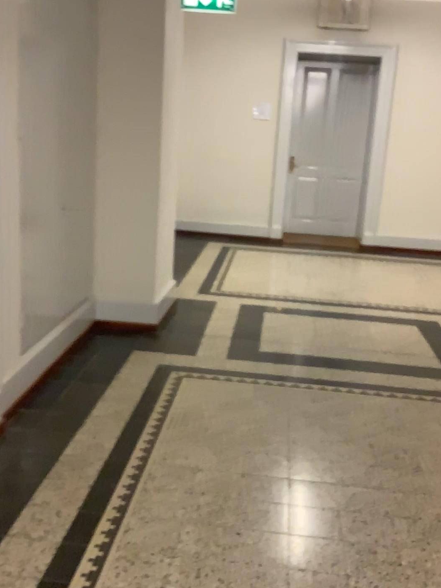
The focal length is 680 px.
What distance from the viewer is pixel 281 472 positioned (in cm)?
296

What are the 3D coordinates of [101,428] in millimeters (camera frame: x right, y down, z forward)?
(-565, 639, 3265)

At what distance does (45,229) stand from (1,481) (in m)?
1.41

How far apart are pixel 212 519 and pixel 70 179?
90.4 inches

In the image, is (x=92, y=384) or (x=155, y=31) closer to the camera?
(x=92, y=384)

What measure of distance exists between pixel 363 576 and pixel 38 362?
201cm

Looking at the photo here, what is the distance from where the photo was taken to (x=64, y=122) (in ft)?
12.5

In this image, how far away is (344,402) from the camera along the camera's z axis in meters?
3.74

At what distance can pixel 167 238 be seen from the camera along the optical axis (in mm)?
4919

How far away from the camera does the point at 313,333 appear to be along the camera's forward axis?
4876 millimetres

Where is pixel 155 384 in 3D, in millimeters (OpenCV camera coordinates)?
(-365, 506, 3839)

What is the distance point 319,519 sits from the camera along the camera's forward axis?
2629mm

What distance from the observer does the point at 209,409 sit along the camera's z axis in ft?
11.7

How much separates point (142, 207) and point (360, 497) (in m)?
2.52

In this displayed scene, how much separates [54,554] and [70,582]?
160mm

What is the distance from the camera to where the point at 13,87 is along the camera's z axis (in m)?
2.90

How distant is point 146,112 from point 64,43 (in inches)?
34.2

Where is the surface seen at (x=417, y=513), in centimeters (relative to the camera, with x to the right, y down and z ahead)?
(78, 87, 271)

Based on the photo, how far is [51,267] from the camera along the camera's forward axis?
3796 millimetres
